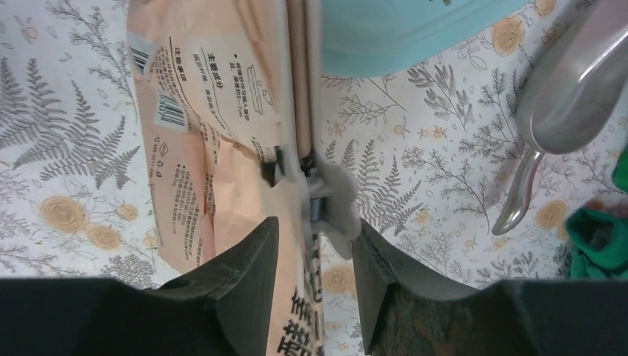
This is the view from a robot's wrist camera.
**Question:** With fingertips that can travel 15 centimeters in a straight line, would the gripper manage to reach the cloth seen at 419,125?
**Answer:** No

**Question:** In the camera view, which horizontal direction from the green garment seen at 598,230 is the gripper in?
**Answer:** Left

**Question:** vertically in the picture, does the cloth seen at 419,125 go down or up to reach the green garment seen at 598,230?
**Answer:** Down

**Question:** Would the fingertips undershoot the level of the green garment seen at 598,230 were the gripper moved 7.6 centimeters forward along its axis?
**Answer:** Yes

